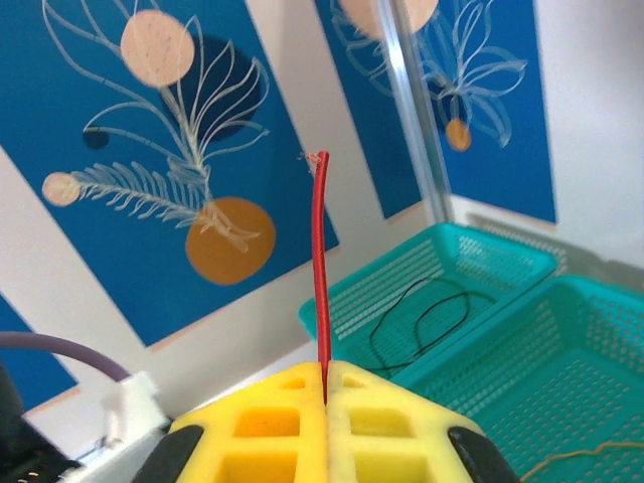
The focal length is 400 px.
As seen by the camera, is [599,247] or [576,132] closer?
[576,132]

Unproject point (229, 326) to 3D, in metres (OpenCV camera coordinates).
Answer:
(-0.174, 0.164, 0.764)

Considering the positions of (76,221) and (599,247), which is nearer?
(599,247)

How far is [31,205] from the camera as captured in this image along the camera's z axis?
0.588m

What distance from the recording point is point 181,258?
27.28 inches

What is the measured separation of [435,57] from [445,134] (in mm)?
139

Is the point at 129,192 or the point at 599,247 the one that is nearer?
the point at 599,247

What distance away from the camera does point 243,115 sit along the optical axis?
0.662m

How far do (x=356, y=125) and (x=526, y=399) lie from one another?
52.3 cm

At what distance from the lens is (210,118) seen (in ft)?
2.119

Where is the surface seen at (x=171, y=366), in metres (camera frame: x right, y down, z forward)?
(-0.281, 0.237, 0.745)

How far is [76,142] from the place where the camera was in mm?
586

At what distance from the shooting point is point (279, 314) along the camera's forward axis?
2.616 feet

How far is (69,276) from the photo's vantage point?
2.082 ft

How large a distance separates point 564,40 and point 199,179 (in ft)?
1.796

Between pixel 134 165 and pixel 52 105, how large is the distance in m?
0.132

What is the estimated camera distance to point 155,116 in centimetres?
61.5

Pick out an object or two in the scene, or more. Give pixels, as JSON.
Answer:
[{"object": "red cable", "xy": [320, 261]}]
